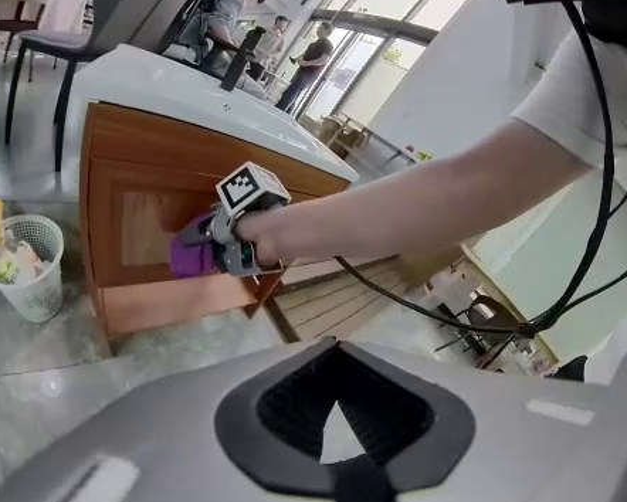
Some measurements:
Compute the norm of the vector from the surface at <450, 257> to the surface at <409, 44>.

Roughly 3474 millimetres.

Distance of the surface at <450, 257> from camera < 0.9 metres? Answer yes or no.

No.

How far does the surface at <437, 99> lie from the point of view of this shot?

Depth: 2026 millimetres.

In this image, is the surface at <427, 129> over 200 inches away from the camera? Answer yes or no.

No.

